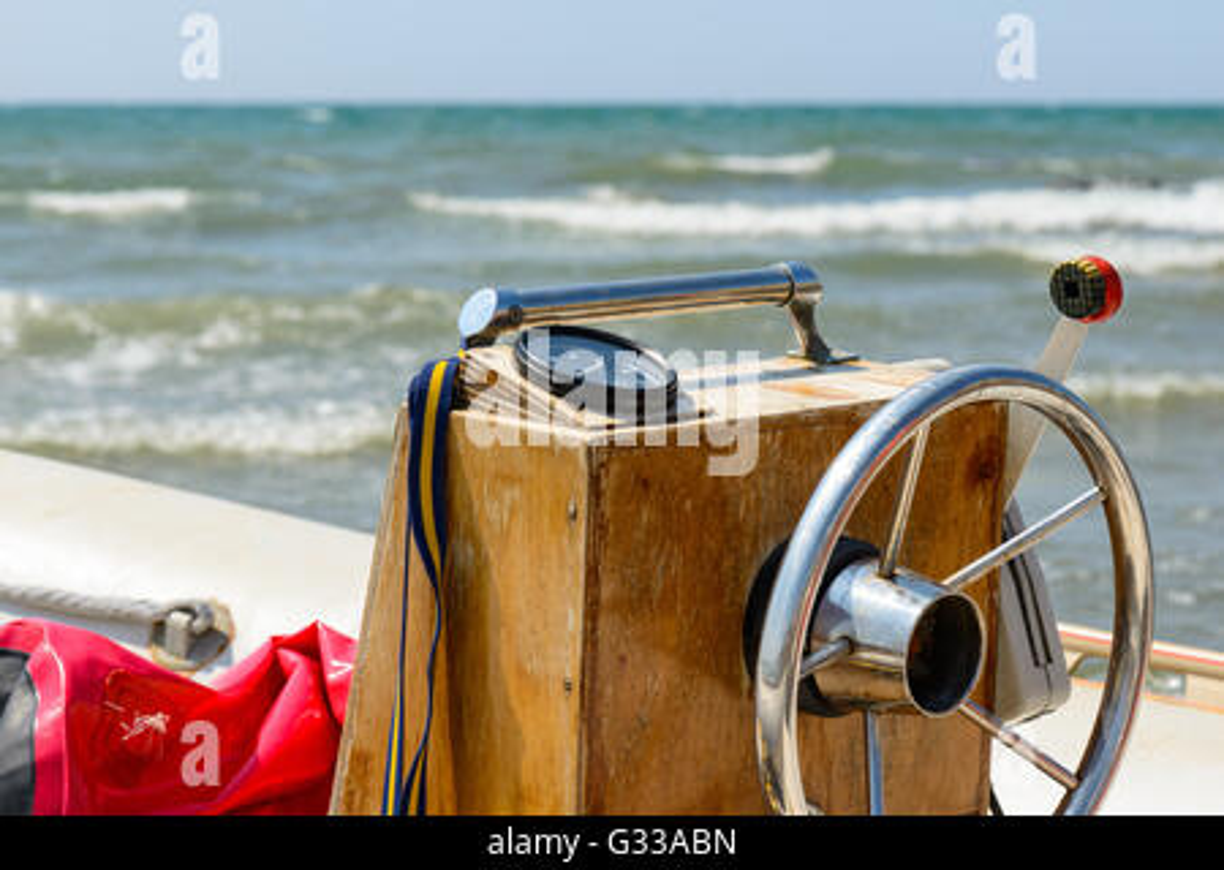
How long is the compass at its longest point?
0.11 m.

Give me the width of the chrome wheel spoke @ <1024, 539>, please.
0.01 m.

Is the wheel rim's width under 0.16 m?
Nope.

At what distance from the camera does the wheel rim appear?
1.45 m.

Depth to the chrome wheel spoke @ <1024, 539>, please.
1.61 m.

From the compass @ <599, 371>, how far is the chrome wheel spoke @ <1024, 539>?
0.31 m.

